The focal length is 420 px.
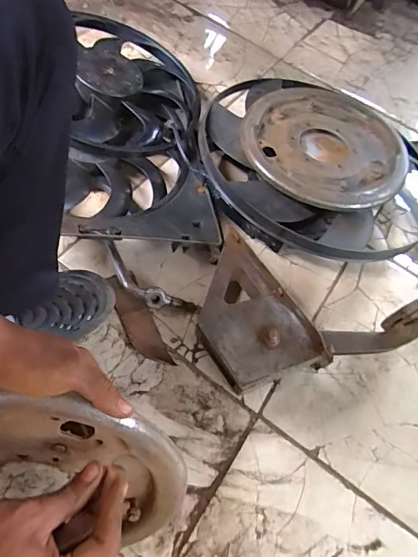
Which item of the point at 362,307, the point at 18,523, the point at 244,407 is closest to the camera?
the point at 18,523

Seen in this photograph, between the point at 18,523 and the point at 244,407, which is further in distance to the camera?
the point at 244,407

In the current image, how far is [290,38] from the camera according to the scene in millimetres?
1042

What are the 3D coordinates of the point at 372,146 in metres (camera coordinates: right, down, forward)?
(0.288, -0.234, 0.756)

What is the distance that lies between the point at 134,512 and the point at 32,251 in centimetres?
30.2

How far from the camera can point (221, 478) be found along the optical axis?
0.584 meters

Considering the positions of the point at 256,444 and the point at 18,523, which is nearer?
the point at 18,523

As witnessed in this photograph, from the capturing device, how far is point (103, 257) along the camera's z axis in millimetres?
693

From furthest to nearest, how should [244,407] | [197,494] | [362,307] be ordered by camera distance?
1. [362,307]
2. [244,407]
3. [197,494]

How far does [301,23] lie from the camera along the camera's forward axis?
3.530 ft

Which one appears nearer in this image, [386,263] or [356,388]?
[356,388]

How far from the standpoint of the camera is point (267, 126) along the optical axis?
759 mm

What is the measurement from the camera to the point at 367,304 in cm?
74.3

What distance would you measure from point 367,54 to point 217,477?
1.016 meters

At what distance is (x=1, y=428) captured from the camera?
34.5 centimetres

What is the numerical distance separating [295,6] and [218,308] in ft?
3.021

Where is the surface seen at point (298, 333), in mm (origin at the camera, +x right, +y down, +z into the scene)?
(125, 77, 619)

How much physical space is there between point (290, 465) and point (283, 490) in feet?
0.106

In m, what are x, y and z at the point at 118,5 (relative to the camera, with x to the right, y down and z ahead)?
(-0.230, -0.694, 1.019)

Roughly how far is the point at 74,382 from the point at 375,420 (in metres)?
0.497

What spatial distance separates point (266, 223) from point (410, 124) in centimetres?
54.9

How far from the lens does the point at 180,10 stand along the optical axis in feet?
3.377

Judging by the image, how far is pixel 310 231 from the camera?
0.717 metres
